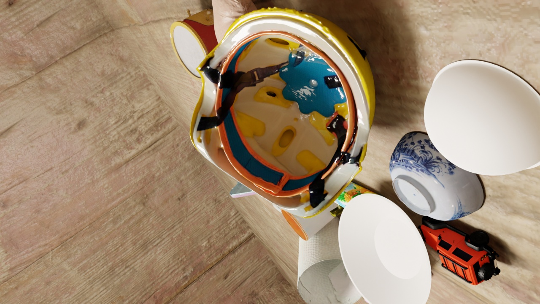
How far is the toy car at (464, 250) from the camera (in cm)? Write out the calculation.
Edges: (422, 223), (500, 271)
Actual size ~ 11.0 cm
Size in pixels = sqrt((500 - 422)**2 + (271 - 223)**2) = 92 px
Focal length ~ 390 px
Distance = focal length * actual size / size in pixels = 390 * 11.0 / 92 = 46.6 cm
